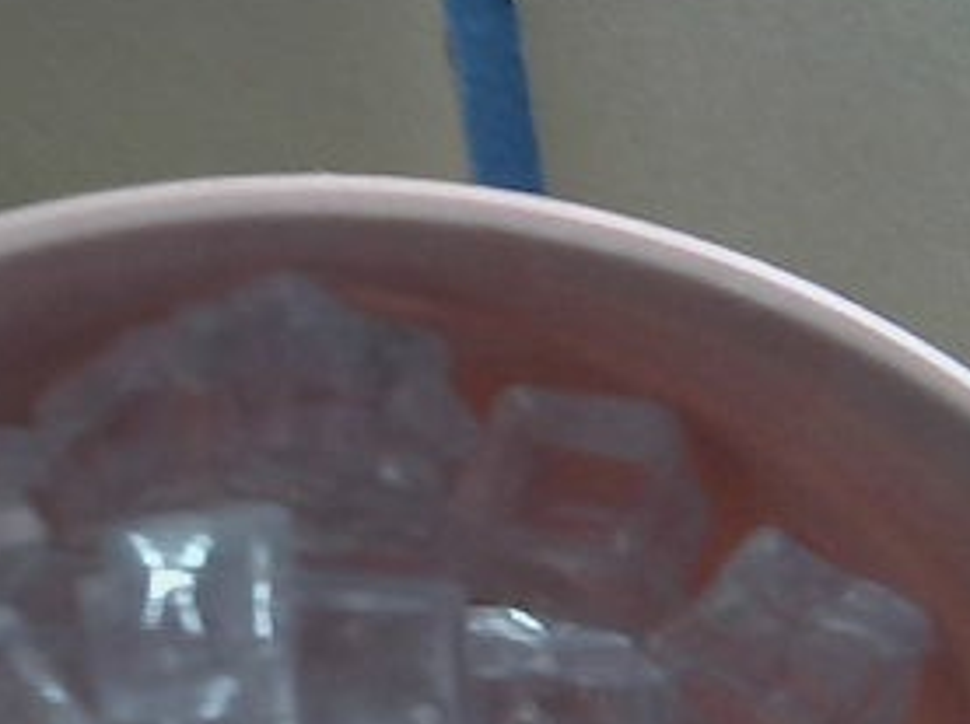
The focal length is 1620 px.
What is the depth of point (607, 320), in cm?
15.8
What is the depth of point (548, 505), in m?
0.19
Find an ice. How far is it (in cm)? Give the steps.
Location: (800, 655)
Endpoints: (694, 605), (901, 715)
Apparent size = √((901 - 694)² + (715 - 605)²) = 234 px
Physical size ≈ 2.7 cm
Depth = focal length × physical size / apparent size = 1620 × 2.7 / 234 = 18.7 cm
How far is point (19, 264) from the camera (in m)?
0.14
